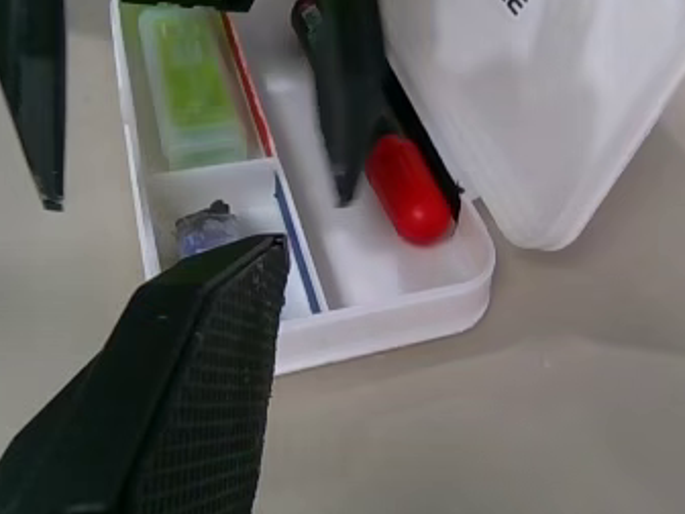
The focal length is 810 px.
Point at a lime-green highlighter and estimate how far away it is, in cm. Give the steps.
Location: (202, 133)
Opposite edges: (152, 92), (224, 78)
Span in pixels = √((224 - 152)² + (92 - 78)²) = 73 px
Actual span ≈ 2.2 cm
Distance = focal length × actual span / span in pixels = 810 × 2.2 / 73 = 24.4 cm
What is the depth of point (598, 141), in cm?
19.5
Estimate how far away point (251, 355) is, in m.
0.086
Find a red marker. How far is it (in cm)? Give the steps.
Location: (414, 204)
Opposite edges: (382, 203), (431, 177)
Span in pixels = √((431 - 382)² + (203 - 177)²) = 55 px
Actual span ≈ 1.6 cm
Distance = focal length × actual span / span in pixels = 810 × 1.6 / 55 = 23.6 cm
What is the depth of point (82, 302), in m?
0.217
